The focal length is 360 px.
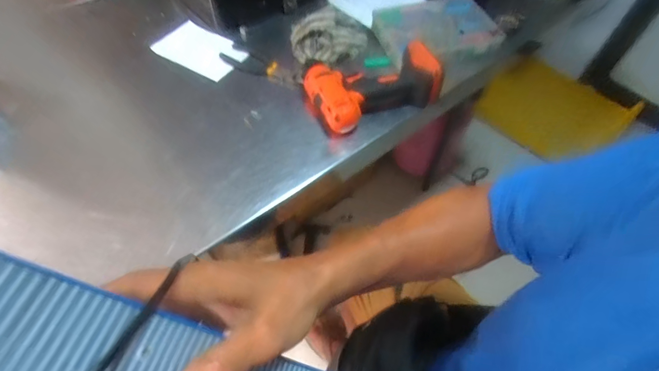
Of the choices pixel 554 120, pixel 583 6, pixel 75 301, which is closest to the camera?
pixel 75 301

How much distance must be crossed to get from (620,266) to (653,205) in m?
0.040

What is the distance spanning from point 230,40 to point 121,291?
535mm

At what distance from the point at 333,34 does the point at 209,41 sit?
0.218 m

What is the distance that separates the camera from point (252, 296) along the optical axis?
22.0 cm

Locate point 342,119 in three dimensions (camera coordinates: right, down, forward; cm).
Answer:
(1.8, -9.0, 49.3)

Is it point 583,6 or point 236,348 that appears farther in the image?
point 583,6

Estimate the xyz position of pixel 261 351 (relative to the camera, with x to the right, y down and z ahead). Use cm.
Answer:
(-3.8, 9.2, 19.9)

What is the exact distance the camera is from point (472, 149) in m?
1.390

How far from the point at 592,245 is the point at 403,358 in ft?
0.865

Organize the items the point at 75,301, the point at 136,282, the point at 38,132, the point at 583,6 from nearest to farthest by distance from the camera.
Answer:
the point at 75,301 < the point at 136,282 < the point at 38,132 < the point at 583,6

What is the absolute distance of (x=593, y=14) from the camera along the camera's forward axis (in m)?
1.353

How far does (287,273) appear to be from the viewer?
0.241m

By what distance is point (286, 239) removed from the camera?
117.5 centimetres

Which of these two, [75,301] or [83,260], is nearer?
[75,301]

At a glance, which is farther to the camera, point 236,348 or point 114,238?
point 114,238

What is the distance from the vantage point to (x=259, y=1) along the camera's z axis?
25.28 inches

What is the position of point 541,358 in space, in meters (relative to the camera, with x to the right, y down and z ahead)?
(0.151, 0.124, 0.256)

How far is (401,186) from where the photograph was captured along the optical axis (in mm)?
1370

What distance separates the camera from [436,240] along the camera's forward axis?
1.033 feet

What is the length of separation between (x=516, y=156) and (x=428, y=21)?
986 millimetres

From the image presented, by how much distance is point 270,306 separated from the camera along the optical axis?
0.705ft

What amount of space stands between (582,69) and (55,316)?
74.06 inches
